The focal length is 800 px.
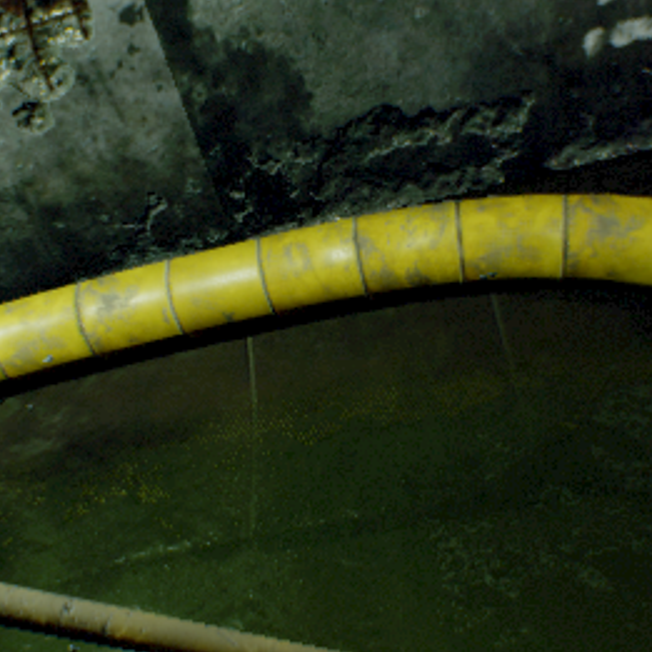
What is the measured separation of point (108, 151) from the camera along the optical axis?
154 inches

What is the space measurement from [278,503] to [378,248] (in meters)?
1.26

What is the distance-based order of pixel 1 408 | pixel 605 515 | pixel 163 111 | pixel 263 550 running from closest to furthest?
pixel 605 515, pixel 263 550, pixel 163 111, pixel 1 408

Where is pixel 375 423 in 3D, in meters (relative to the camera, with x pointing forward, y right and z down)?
(3.74, 0.23, 0.45)

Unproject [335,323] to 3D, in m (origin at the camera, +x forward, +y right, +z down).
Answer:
(4.11, 0.04, -0.02)

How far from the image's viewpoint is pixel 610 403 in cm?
351

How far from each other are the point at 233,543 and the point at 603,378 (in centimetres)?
179

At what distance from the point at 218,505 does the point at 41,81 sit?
214cm

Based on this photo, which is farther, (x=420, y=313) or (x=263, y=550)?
(x=420, y=313)

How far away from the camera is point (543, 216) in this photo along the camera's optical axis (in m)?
3.65

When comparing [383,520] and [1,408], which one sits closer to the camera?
[383,520]

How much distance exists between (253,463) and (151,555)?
2.02 ft

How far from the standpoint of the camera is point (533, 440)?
3461 mm

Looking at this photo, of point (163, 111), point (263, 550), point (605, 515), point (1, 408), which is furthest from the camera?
point (1, 408)

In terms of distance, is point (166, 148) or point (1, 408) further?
point (1, 408)

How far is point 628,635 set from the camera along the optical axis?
284cm

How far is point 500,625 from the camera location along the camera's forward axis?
2978 millimetres

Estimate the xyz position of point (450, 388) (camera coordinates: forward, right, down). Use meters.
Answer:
(3.77, 0.58, 0.29)

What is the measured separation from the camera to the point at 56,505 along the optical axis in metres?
3.84

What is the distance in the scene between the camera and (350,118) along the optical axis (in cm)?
387

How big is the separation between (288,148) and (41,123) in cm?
121

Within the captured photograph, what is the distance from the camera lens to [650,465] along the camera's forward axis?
323cm

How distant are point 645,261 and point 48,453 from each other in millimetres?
3023
